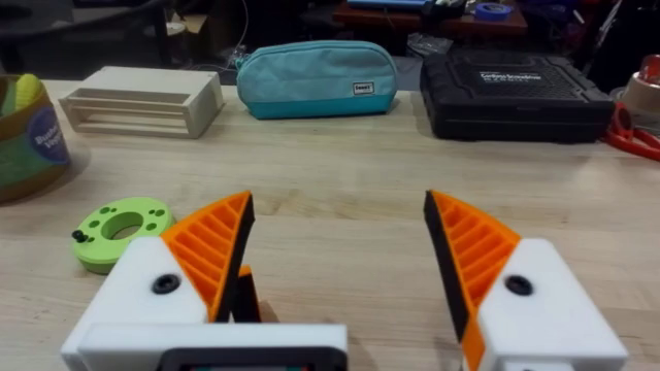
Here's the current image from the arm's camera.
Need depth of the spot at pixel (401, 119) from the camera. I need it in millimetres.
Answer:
As far as I can tell, the spot at pixel (401, 119) is 565mm from the camera.
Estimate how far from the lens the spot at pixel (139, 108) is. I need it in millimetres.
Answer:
The distance from the camera to the spot at pixel (139, 108) is 515mm.
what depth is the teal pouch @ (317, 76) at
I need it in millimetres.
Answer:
As far as I can tell, the teal pouch @ (317, 76) is 543mm from the camera.
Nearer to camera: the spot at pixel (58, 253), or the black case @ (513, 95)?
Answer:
Looking at the spot at pixel (58, 253) and the black case @ (513, 95), what sits nearer the lens is the spot at pixel (58, 253).
